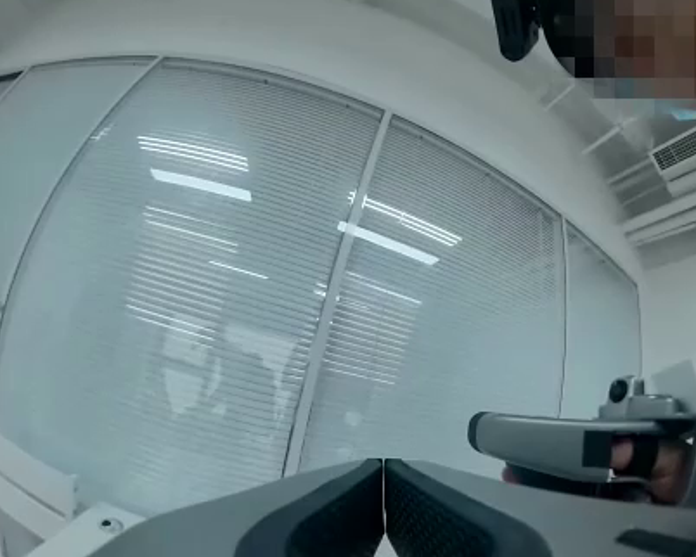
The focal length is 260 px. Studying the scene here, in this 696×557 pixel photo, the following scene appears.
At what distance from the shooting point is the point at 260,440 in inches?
24.07

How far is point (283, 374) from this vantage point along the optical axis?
68.5 centimetres

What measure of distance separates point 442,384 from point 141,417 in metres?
0.910

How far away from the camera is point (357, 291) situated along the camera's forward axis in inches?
31.68

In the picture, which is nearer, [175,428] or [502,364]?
[175,428]

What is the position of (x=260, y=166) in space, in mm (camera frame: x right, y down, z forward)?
(-296, -383, 876)

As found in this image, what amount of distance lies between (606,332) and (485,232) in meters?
1.061

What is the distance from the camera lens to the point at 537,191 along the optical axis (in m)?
1.216

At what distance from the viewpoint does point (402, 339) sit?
0.786m

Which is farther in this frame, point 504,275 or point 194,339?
point 504,275

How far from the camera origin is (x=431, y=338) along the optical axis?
81.1 centimetres

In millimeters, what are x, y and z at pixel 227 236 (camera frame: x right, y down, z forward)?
(-360, -135, 775)

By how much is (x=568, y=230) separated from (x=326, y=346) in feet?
4.984

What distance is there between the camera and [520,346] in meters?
0.886

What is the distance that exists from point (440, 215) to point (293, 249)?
1.878ft

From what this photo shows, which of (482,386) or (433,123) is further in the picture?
(433,123)

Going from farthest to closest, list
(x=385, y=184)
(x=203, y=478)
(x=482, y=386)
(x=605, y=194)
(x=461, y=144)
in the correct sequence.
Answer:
(x=605, y=194) > (x=461, y=144) > (x=385, y=184) > (x=482, y=386) > (x=203, y=478)

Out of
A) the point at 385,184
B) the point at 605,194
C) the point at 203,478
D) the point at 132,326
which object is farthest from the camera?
the point at 605,194

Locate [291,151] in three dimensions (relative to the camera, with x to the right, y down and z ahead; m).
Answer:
(-0.202, -0.457, 0.924)

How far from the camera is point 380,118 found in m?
1.082

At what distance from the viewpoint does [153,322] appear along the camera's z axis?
64.8 cm

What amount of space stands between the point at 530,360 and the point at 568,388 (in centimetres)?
31.6

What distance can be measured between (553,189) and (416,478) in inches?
72.22
